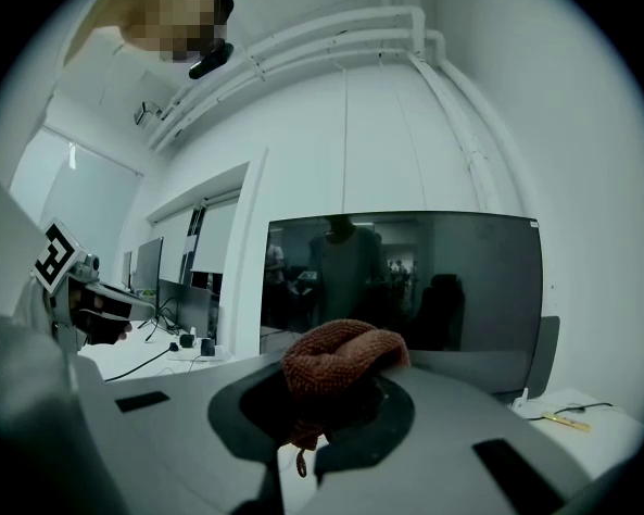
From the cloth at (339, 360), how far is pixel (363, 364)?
Approx. 1.2 centimetres

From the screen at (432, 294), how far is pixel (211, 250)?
Approx. 136.4 centimetres

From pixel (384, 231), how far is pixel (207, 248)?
Approx. 132.3 centimetres

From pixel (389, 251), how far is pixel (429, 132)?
Approx. 74.0 centimetres

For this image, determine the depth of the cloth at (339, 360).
Approx. 7.1 centimetres

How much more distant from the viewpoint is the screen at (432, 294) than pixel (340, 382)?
Approx. 18.1 centimetres

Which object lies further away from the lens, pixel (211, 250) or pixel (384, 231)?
Pixel (211, 250)

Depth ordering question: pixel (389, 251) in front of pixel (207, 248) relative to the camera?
Yes

